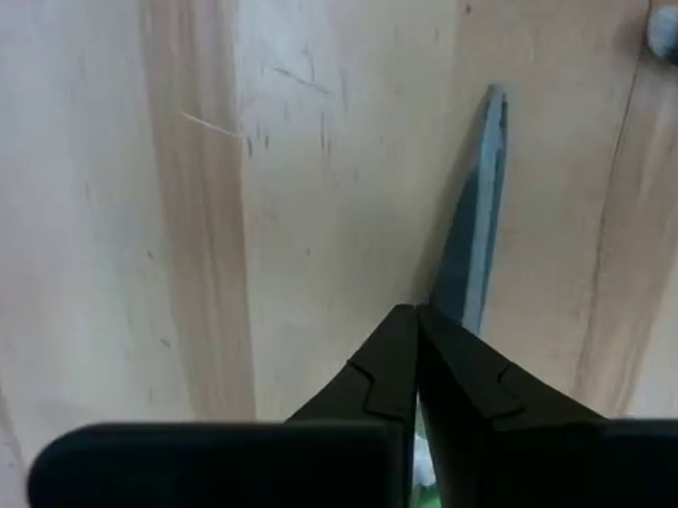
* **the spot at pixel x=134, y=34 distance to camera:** 0.098 m.
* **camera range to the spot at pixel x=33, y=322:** 0.129 m.
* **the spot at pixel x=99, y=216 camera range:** 0.115 m.
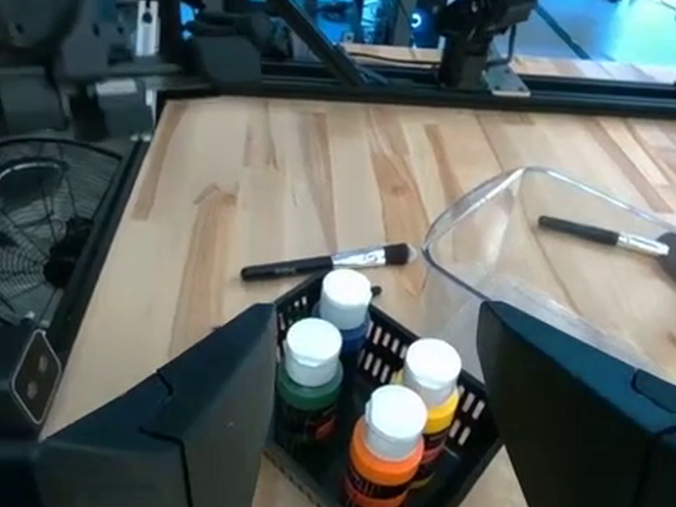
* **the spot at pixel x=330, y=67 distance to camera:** 0.652 m.
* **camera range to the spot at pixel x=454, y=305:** 0.387 m.
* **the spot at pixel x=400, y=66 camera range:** 0.724 m.
